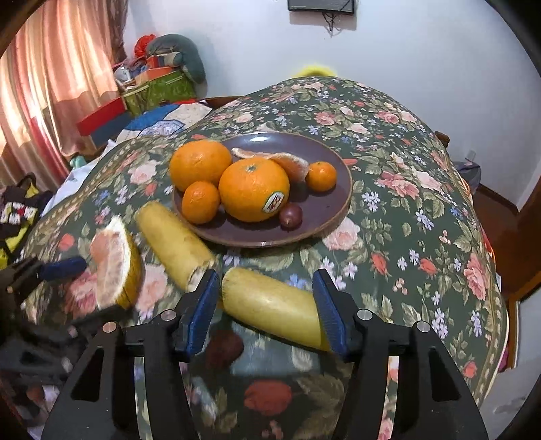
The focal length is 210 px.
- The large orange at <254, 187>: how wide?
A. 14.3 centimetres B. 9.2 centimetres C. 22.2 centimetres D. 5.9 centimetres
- D
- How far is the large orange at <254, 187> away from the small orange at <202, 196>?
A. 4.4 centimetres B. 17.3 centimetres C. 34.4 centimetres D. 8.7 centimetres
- A
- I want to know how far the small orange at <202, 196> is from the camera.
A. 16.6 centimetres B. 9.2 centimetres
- A
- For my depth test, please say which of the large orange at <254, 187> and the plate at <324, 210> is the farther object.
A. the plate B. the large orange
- A
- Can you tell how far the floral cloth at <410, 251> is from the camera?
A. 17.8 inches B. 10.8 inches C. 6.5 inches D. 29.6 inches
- C
